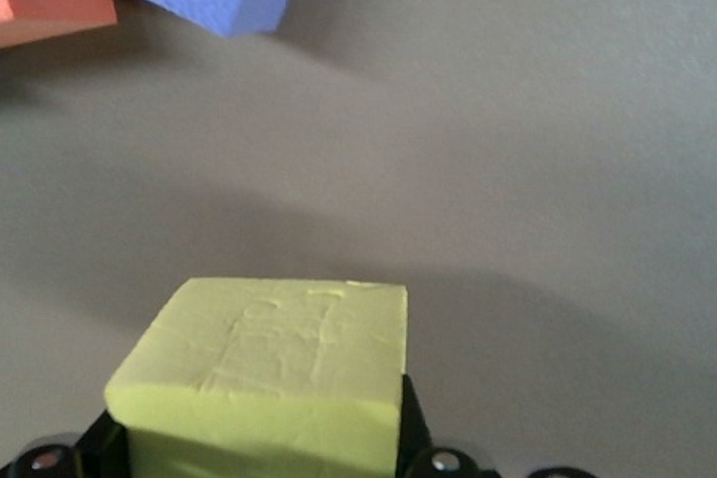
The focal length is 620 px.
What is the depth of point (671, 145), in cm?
20.8
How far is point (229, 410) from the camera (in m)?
0.121
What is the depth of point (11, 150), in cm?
25.5
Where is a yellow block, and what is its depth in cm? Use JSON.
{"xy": [257, 393], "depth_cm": 12.0}
